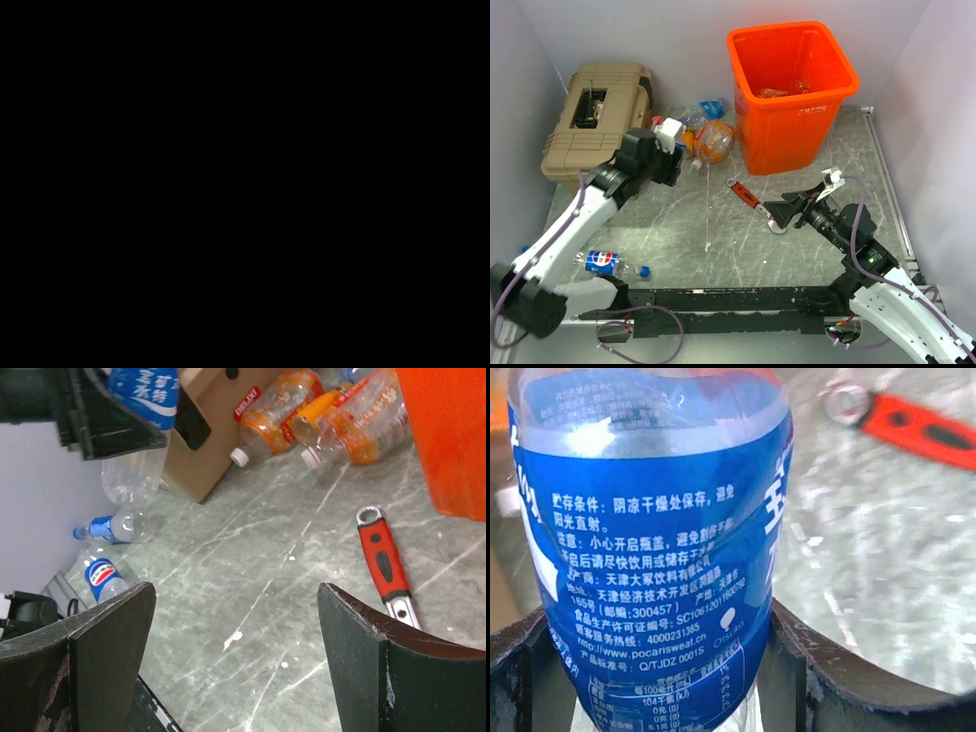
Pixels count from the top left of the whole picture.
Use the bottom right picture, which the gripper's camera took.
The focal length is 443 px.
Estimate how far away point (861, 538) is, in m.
0.351
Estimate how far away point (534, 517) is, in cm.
7.3
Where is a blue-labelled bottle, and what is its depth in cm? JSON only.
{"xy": [651, 532], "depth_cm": 6.8}
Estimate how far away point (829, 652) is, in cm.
9.0
